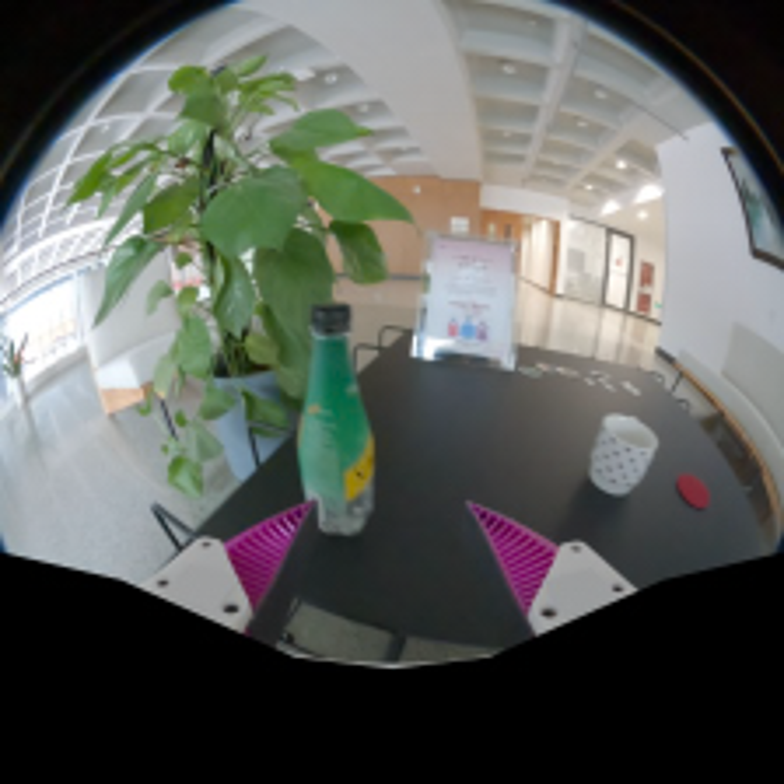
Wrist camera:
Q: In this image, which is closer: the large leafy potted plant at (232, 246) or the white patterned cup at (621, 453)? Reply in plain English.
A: Depth-wise, of the large leafy potted plant at (232, 246) and the white patterned cup at (621, 453), the nearer is the white patterned cup.
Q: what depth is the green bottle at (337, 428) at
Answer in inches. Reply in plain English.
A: The distance between the lens and the green bottle at (337, 428) is 8.8 in.
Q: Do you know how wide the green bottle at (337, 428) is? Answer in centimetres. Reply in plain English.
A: The estimated width of the green bottle at (337, 428) is 4.9 cm.
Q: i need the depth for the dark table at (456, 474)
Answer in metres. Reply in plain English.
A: The distance between the lens and the dark table at (456, 474) is 0.363 m.
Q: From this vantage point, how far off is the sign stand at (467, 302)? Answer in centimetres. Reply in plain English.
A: The sign stand at (467, 302) lies at roughly 71.6 cm from the camera.
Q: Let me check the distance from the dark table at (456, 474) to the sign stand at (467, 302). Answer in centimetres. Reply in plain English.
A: The estimated distance from the sign stand at (467, 302) to the dark table at (456, 474) is 48.8 cm.
